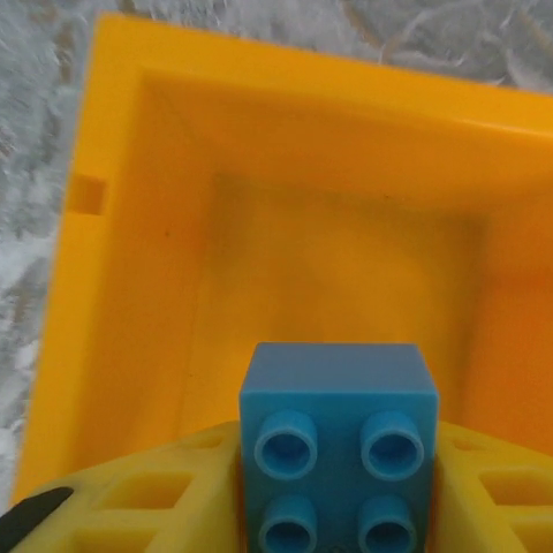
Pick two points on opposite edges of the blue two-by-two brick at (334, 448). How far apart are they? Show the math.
Real size ≈ 3.1 cm
Opposite edges: (241, 448), (434, 448)
Size in pixels = 434 - 241 = 193 px
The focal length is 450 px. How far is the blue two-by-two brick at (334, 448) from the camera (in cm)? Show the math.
Depth = focal length · real size / size in pixels = 450 · 3.1 / 193 = 7.2 cm
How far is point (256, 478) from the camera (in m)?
0.073
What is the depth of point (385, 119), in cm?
9.2
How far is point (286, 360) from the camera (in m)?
0.082
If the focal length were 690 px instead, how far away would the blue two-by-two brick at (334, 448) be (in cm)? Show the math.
Depth = focal length · real size / size in pixels = 690 · 3.1 / 193 = 11.1 cm
